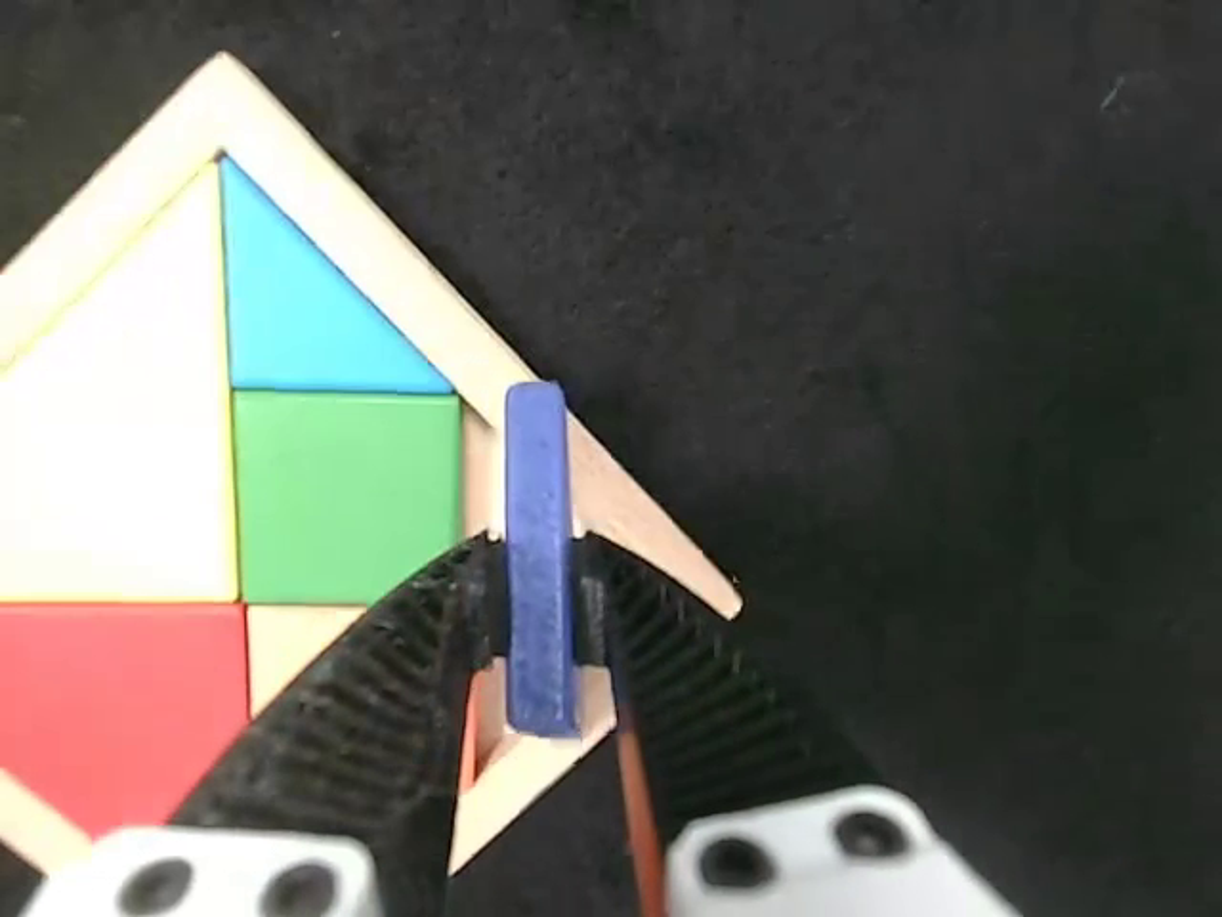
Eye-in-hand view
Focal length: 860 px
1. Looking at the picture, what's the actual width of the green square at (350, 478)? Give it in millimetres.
36 millimetres
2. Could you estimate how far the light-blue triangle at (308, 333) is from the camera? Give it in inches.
5.5 inches
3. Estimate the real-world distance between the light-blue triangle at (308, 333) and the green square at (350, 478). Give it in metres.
0.025 metres
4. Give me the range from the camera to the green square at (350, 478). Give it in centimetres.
14.4 centimetres
